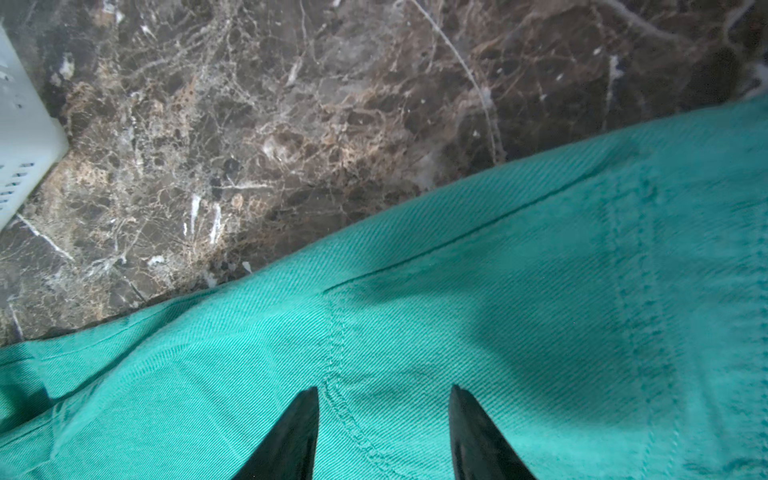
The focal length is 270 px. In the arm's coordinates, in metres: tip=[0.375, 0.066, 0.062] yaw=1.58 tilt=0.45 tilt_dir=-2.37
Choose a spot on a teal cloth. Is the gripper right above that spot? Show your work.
Teal cloth: pixel (564, 285)
Where the gripper would land: (406, 345)
Gap right in the image ≈ 0.063 m
Gap up in the image ≈ 0.033 m
Image right, in the arm's axes = (cos(yaw), sin(yaw)) = (cos(1.58), sin(1.58)) = (-0.009, 1.000)
Image up, in the arm's axes = (-sin(yaw), cos(yaw)) = (-1.000, -0.009)
Move = gap right * image right + gap up * image up = 0.063 * (-0.009, 1.000) + 0.033 * (-1.000, -0.009) = (-0.034, 0.063) m
Target = tip + move = (0.375, 0.066) + (-0.034, 0.063) = (0.341, 0.129) m
Distance to move = sqrt((-0.034)^2 + 0.063^2) = 0.072 m
Lined up (within 0.02 m)? 0.072 >= 0.02, so no
